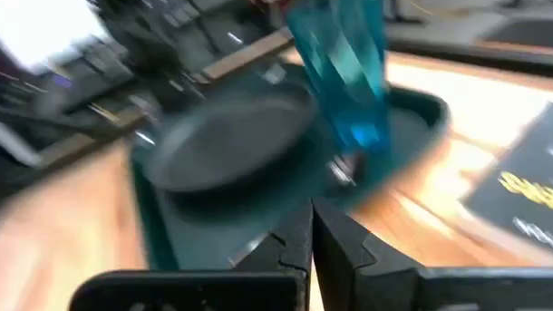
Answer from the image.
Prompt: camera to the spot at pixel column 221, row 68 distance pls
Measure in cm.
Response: 78.5

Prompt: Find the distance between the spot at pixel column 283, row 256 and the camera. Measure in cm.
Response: 6.3

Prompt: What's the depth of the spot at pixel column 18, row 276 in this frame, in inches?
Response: 15.3

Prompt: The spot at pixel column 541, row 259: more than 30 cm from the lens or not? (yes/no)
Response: no

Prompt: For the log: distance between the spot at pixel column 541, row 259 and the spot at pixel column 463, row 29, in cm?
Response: 289.3

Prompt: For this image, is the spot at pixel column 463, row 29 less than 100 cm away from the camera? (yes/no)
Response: no

